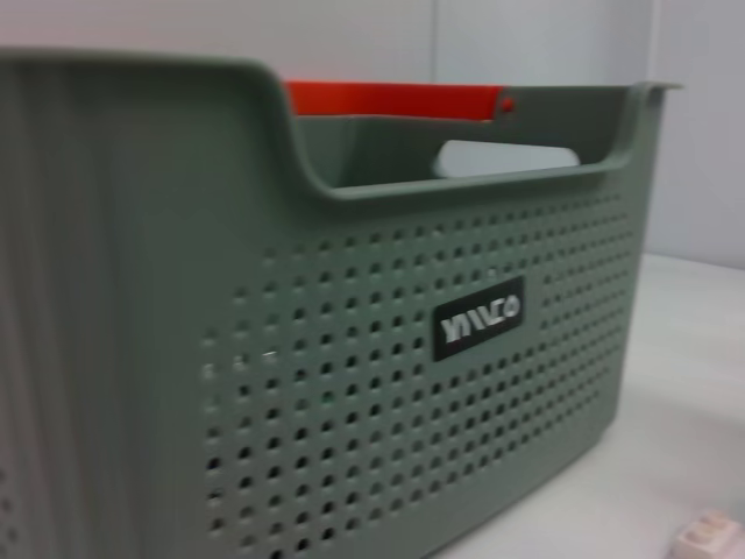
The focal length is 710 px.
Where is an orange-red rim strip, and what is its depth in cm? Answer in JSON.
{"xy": [396, 98], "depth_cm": 51.3}
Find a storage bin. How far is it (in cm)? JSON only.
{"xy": [350, 386], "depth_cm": 23.7}
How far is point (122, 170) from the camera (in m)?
0.171
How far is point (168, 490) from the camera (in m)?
0.200
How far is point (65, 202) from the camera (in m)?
0.168
